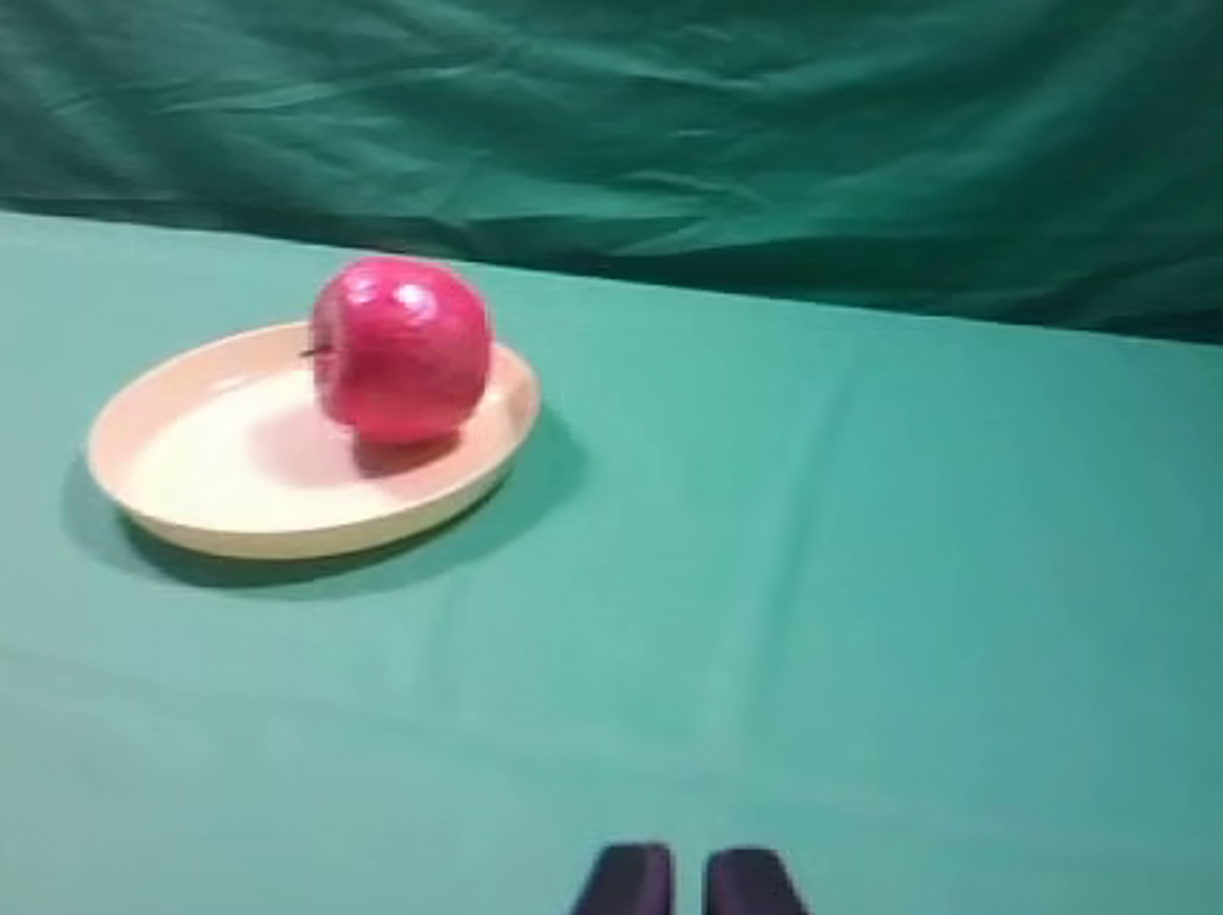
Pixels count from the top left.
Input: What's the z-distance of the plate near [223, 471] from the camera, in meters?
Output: Roughly 0.600 m.
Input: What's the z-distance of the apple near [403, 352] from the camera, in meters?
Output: Roughly 0.558 m.
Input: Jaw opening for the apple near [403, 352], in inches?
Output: Around 2.8 in, I'd say.
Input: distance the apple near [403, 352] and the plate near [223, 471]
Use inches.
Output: I'd say 4.1 in.
